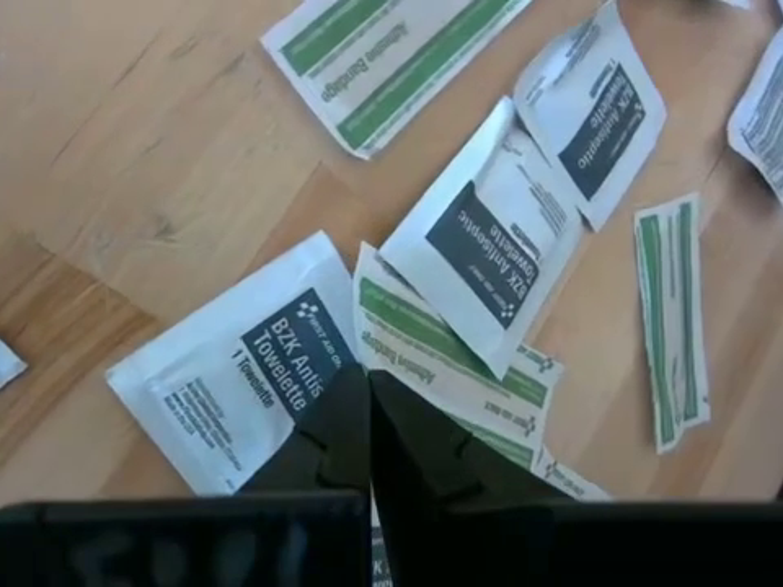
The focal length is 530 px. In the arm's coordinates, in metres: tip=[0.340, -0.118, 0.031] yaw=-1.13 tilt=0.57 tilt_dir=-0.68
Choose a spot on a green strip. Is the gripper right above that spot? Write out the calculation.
Green strip: at (328, 31)
Spot straight below the gripper: (326, 370)
Gap right in the picture ≈ -0.001 m
Gap up in the picture ≈ 0.076 m
Picture right, in the arm's axes = (cos(yaw), sin(yaw)) = (cos(-1.13), sin(-1.13)) = (0.427, -0.904)
Picture up, in the arm's axes = (-sin(yaw), cos(yaw)) = (0.904, 0.427)
Move = gap right * picture right + gap up * picture up = -0.001 * (0.427, -0.904) + 0.076 * (0.904, 0.427) = (0.068, 0.033) m
Goal = tip + move = (0.340, -0.118) + (0.068, 0.033) = (0.408, -0.085) m
Distance to move = sqrt(0.068^2 + 0.033^2) = 0.076 m
Lined up (within 0.02 m)? 0.076 >= 0.02, so no
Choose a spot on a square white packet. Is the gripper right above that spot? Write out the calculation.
Square white packet: at (589, 103)
Spot straight below the gripper: (326, 370)
Gap right in the picture ≈ 0.083 m
Gap up in the picture ≈ 0.069 m
Picture right, in the arm's axes = (cos(yaw), sin(yaw)) = (cos(-1.13), sin(-1.13)) = (0.427, -0.904)
Picture up, in the arm's axes = (-sin(yaw), cos(yaw)) = (0.904, 0.427)
Move = gap right * picture right + gap up * picture up = 0.083 * (0.427, -0.904) + 0.069 * (0.904, 0.427) = (0.098, -0.046) m
Goal = tip + move = (0.340, -0.118) + (0.098, -0.046) = (0.438, -0.164) m
Distance to move = sqrt(0.098^2 + (-0.046)^2) = 0.108 m
Lined up (within 0.02 m)? 0.108 >= 0.02, so no
